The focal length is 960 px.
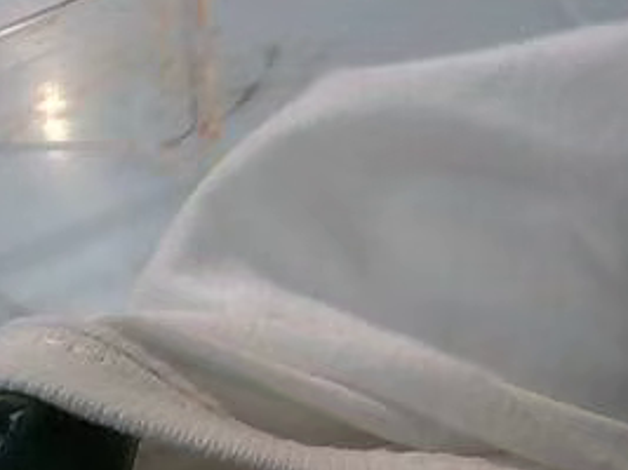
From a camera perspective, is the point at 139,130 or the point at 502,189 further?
the point at 139,130

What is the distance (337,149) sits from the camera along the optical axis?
11.3 cm

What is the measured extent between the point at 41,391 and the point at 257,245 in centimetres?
3.7

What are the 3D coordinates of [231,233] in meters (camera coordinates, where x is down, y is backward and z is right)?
(0.000, -0.110, -0.009)

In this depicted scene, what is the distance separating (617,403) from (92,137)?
7.40 inches

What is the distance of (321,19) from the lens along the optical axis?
30.3 cm

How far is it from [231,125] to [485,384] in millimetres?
172

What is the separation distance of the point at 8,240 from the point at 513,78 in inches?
5.94

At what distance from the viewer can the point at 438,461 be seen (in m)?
0.090

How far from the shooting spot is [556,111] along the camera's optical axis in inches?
4.22

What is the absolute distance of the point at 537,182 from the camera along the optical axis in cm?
10.7

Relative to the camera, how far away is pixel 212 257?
109mm

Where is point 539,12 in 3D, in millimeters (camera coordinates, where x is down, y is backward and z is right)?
(-67, -303, 69)

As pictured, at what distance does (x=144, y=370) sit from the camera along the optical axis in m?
0.086

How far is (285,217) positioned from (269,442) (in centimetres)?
3.3

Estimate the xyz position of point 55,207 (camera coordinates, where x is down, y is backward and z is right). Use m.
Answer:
(-0.006, -0.236, -0.062)

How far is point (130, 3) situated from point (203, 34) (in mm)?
35

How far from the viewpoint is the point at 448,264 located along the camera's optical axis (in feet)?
0.355

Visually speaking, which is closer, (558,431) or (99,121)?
(558,431)

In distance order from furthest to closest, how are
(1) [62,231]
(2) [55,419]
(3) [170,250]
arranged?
1. (1) [62,231]
2. (3) [170,250]
3. (2) [55,419]

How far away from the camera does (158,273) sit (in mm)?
107

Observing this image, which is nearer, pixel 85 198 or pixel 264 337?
pixel 264 337

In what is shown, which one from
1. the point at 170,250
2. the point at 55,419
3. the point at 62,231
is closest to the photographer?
the point at 55,419
